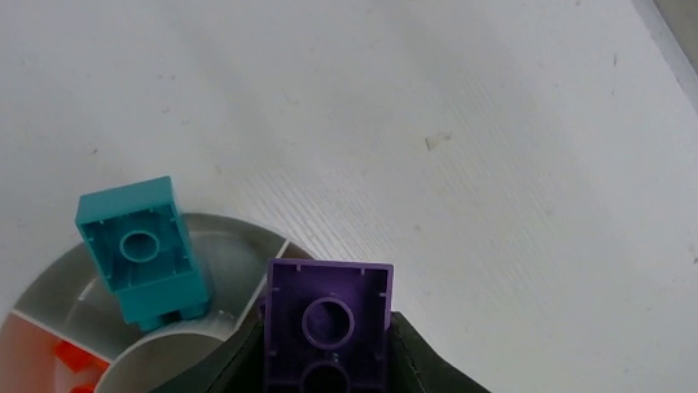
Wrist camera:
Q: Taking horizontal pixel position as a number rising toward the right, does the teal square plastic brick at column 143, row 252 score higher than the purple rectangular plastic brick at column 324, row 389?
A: no
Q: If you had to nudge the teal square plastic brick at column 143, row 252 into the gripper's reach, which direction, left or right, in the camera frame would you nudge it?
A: right
